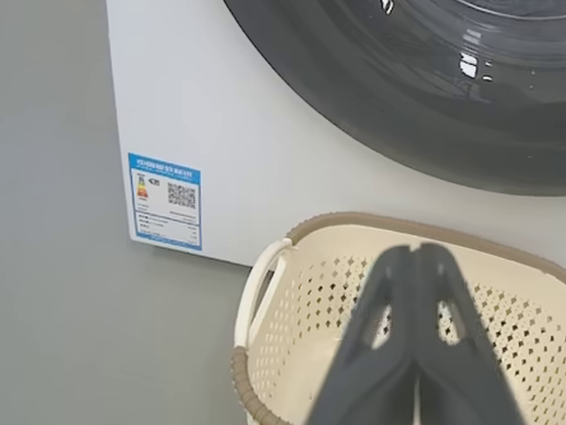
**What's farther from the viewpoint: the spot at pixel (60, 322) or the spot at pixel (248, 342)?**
I'd go with the spot at pixel (60, 322).

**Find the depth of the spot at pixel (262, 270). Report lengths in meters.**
Somewhere near 0.480 m.

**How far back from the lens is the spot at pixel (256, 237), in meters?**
It's roughly 0.619 m from the lens.

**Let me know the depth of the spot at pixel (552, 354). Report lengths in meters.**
About 0.537 m from the camera.

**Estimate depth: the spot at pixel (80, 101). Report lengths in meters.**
The depth is 0.851 m.

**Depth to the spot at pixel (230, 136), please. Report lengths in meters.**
About 0.545 m from the camera.

